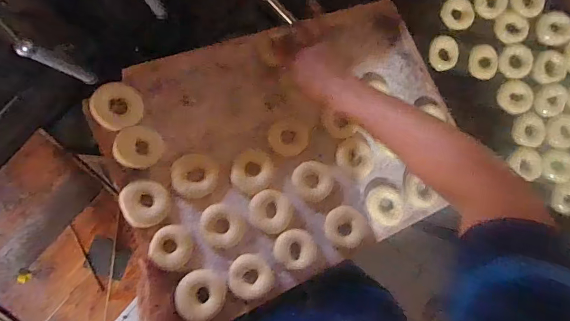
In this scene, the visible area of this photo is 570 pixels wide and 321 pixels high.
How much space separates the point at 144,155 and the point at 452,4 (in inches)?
28.10

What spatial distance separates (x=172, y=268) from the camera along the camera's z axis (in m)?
0.561

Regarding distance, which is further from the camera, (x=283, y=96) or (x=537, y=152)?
(x=537, y=152)

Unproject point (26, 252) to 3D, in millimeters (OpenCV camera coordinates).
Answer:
(-621, 222, 919)

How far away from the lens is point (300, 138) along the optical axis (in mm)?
660

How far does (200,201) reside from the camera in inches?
23.48

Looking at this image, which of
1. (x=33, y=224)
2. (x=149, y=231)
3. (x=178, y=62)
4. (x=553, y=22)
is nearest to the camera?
(x=149, y=231)

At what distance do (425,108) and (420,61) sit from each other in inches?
4.01

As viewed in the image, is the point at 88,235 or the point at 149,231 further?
the point at 88,235

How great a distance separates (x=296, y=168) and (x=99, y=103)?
324 millimetres

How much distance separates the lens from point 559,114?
0.838 meters

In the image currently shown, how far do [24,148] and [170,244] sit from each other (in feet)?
1.955

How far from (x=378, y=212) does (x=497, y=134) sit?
14.85 inches

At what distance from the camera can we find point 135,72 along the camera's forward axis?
2.038ft

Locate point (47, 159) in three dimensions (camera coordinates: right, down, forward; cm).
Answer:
(-58.0, -0.1, 93.7)

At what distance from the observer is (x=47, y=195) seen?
924 millimetres

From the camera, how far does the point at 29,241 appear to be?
0.920 m

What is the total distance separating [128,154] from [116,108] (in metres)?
0.075

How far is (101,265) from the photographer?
3.039 feet

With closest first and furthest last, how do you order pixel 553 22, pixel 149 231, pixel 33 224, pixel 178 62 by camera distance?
pixel 149 231
pixel 178 62
pixel 553 22
pixel 33 224

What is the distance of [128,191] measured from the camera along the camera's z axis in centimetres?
56.0

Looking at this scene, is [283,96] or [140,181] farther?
[283,96]

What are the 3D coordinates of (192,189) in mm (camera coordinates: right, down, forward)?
(-145, 46, 598)
